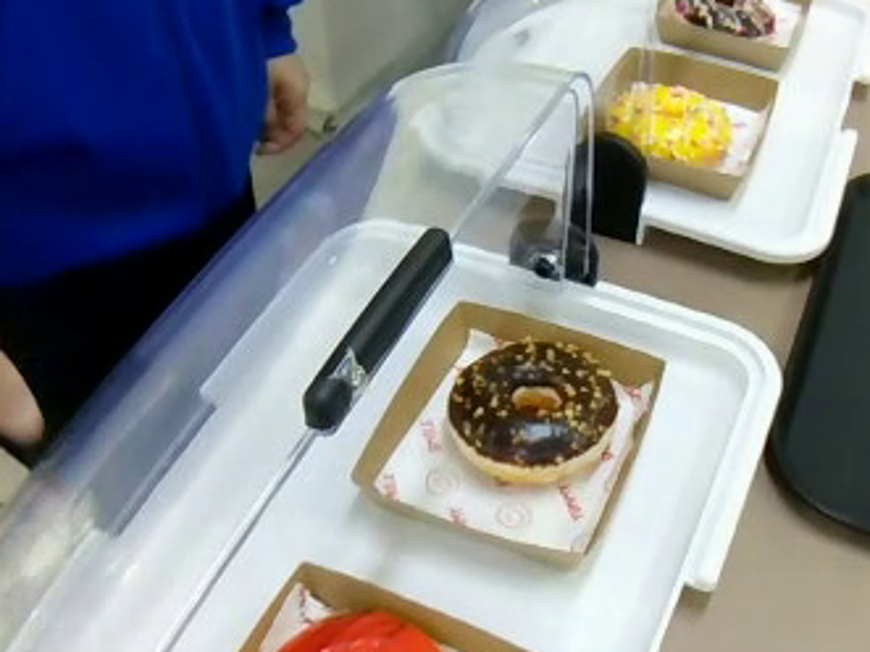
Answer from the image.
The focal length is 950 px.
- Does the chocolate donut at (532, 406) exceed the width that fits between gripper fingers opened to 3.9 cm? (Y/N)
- Y
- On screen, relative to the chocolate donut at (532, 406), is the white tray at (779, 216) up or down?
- up
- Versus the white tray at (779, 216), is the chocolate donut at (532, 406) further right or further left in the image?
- left
